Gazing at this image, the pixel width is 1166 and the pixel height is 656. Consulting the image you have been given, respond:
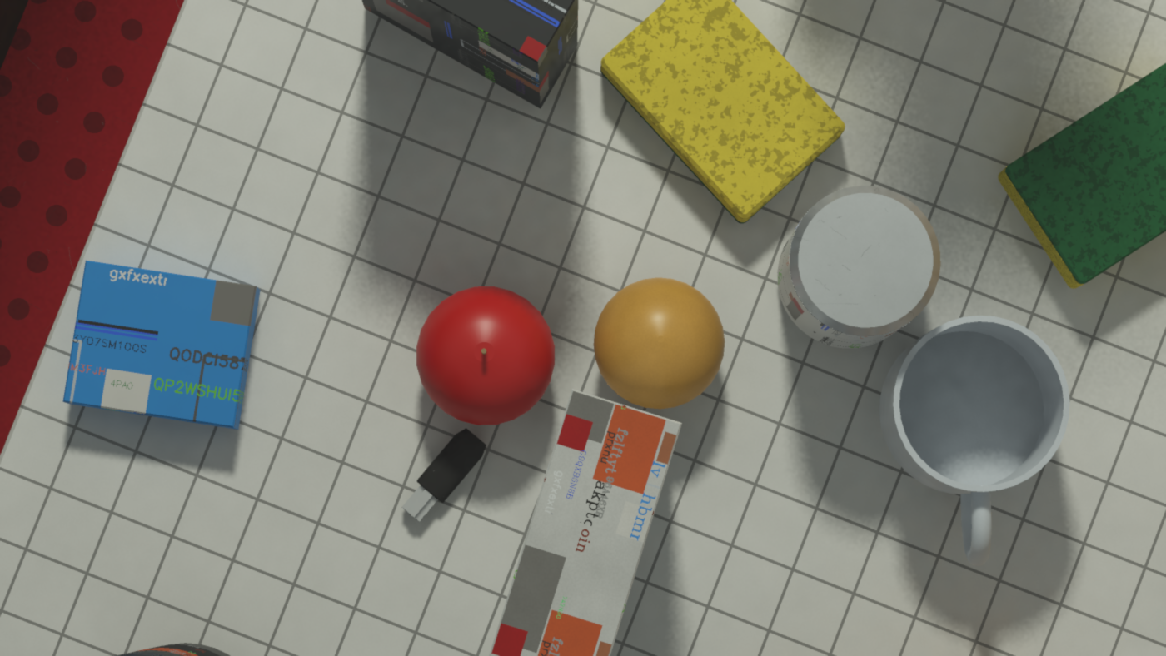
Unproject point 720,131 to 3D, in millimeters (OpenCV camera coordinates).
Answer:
(70, -100, 1857)

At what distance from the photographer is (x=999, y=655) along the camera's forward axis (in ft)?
6.142

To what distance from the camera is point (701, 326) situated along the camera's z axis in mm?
1824

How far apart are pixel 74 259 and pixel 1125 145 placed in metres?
1.060

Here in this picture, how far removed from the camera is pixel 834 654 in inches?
73.69

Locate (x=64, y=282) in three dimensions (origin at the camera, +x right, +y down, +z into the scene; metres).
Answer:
(-0.382, -0.033, 2.686)

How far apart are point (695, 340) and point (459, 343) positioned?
11.8 centimetres

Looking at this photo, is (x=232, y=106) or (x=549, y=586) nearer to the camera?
(x=549, y=586)

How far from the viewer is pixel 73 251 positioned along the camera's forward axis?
105.79 inches

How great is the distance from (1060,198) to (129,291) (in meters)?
0.476

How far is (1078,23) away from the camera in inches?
74.54

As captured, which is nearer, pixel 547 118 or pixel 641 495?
pixel 641 495

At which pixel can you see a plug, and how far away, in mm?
(445, 473), 1864 mm

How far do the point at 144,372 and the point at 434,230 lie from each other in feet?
0.547

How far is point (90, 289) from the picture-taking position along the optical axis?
1855mm

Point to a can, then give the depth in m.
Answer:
[859,267], 1.774 m

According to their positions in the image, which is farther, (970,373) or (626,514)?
(970,373)

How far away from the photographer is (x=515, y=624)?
165.7cm

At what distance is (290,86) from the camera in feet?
6.199
